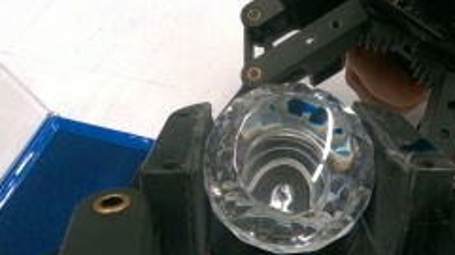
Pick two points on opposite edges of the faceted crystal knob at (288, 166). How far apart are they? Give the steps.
Physical size ≈ 4.0 cm
Opposite edges: (288, 85), (288, 252)
Size in pixels = 252 - 85 = 167 px
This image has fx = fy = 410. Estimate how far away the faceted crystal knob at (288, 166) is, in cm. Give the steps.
Distance from the camera = focal length * physical size / size in pixels = 410 * 4.0 / 167 = 9.8 cm
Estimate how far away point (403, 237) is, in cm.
8.4
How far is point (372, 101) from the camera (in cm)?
20.3
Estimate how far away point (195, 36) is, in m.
0.313
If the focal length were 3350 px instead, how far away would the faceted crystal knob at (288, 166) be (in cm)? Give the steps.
Distance from the camera = focal length * physical size / size in pixels = 3350 * 4.0 / 167 = 80.2 cm
